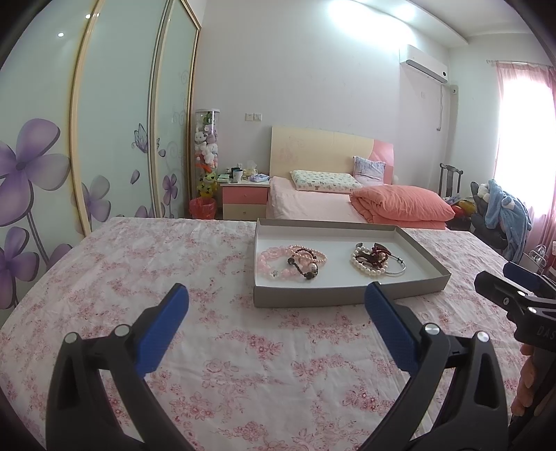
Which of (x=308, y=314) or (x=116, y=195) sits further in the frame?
(x=116, y=195)

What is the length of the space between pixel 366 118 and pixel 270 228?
2.373 m

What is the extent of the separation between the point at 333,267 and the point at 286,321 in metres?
0.142

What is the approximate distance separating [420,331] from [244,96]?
2.378 meters

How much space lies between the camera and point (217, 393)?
0.469 feet

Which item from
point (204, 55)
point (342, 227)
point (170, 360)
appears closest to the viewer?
point (170, 360)

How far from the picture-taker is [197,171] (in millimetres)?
2001

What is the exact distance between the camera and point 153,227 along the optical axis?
42.8 centimetres

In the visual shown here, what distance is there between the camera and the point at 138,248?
13.46 inches

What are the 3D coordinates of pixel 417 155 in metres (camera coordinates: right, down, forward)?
(1.925, -0.980, 2.356)

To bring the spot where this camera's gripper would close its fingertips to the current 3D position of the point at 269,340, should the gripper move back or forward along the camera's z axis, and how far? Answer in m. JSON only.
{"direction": "forward", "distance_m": 0.077}

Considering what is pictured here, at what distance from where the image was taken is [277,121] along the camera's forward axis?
6.826 ft

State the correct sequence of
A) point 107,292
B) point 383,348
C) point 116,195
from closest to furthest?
point 383,348
point 107,292
point 116,195

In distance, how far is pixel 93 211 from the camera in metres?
0.727

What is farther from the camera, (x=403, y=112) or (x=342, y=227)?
(x=403, y=112)

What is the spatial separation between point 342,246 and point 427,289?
190 millimetres

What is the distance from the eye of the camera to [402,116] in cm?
212.5

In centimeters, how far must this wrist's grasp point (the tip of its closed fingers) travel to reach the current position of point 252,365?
11.5

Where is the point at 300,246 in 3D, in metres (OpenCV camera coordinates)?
(0.041, 0.034, 0.372)

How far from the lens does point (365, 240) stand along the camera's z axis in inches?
17.17

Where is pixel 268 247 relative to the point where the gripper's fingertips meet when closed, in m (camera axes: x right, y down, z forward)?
(-0.016, 0.004, 0.255)

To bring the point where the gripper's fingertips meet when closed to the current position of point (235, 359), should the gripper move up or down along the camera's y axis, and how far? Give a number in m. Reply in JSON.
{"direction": "down", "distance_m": 0.098}

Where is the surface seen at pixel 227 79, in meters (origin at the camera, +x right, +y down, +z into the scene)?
(-0.524, -1.553, 1.830)

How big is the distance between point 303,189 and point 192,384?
1.820 meters

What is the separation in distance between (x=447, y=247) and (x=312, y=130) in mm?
1980

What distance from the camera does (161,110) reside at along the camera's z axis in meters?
1.271

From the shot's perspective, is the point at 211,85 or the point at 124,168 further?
the point at 211,85
